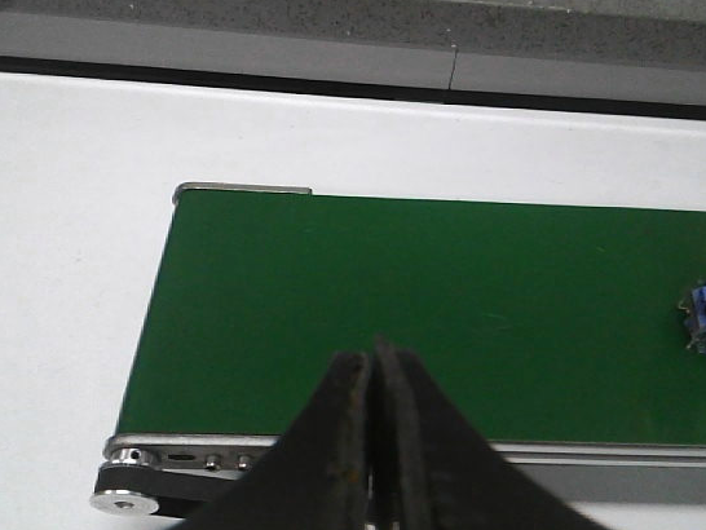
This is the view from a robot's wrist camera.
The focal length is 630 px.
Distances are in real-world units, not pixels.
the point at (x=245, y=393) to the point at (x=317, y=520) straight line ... 0.24 m
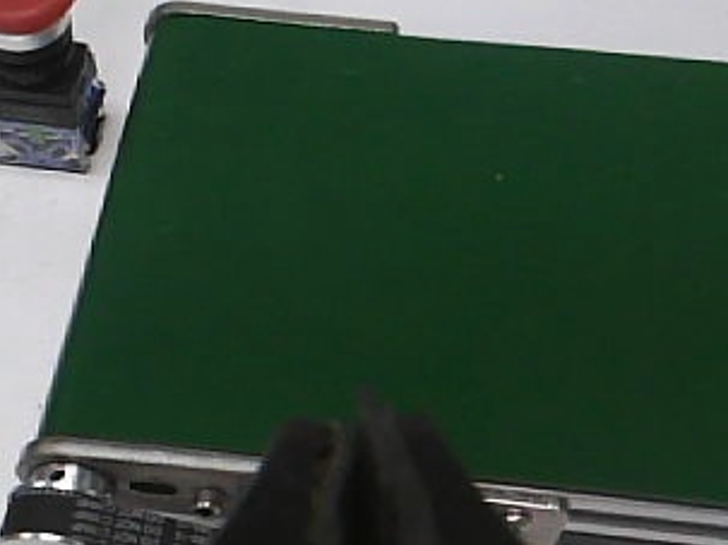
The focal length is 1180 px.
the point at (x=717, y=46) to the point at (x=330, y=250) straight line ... 0.23 m
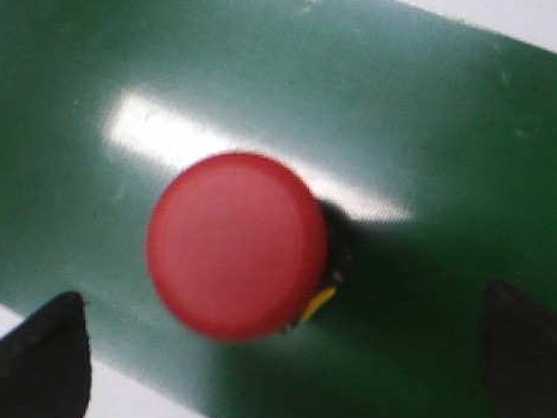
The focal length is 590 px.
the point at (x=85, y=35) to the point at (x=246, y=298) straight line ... 0.14 m
